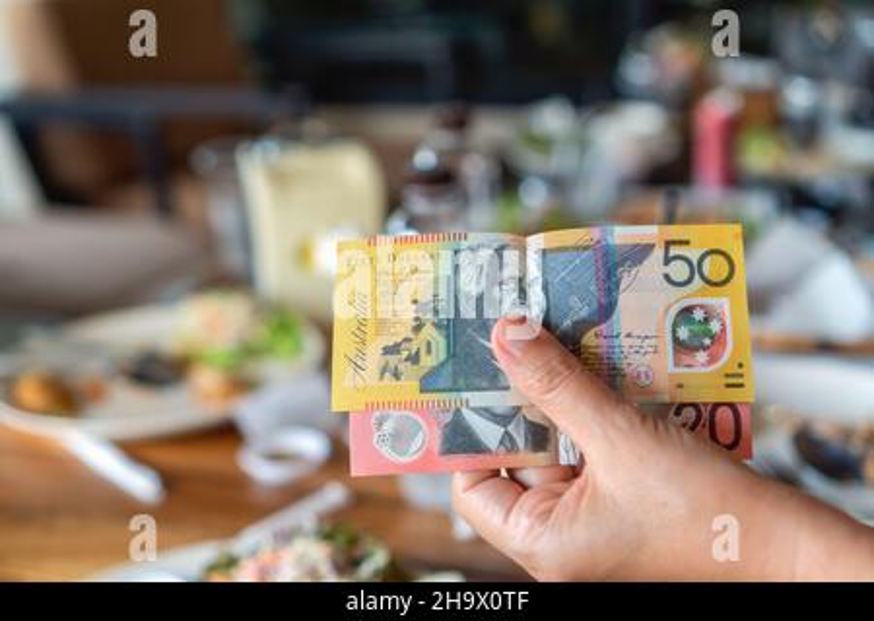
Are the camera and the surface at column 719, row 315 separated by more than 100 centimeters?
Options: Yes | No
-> No
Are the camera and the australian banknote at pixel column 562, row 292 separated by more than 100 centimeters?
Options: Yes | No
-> No
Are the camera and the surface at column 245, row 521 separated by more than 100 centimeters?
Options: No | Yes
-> No
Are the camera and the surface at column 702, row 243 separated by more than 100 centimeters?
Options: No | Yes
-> No
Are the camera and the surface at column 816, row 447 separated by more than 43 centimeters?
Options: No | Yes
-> Yes
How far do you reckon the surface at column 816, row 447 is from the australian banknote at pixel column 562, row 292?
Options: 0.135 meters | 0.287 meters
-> 0.287 meters
